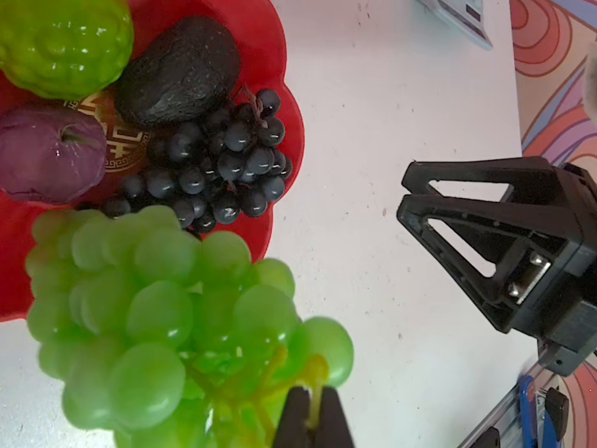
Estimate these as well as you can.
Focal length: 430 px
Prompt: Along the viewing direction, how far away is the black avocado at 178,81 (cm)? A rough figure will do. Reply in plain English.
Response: Relative to the camera, the black avocado at 178,81 sits at a depth of 27 cm.

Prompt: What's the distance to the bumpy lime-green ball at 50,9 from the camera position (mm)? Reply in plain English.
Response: Looking through the camera, the bumpy lime-green ball at 50,9 is about 212 mm away.

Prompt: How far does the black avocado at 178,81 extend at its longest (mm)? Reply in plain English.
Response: Taking its longest dimension, the black avocado at 178,81 measures about 86 mm.

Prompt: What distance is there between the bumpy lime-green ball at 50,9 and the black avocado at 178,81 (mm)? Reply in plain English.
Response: Measured in 3D, the distance from the bumpy lime-green ball at 50,9 to the black avocado at 178,81 is 77 mm.

